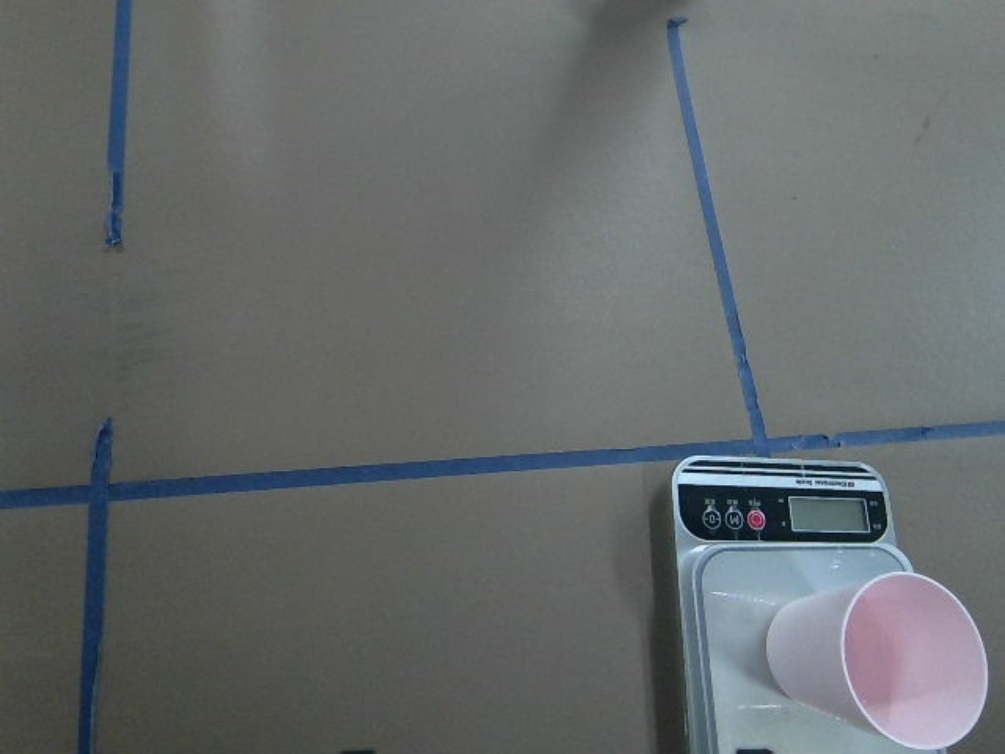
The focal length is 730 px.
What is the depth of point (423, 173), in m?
0.493
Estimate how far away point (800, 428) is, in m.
0.493
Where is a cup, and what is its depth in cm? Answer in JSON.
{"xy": [881, 652], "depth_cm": 39.6}
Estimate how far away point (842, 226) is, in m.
0.550
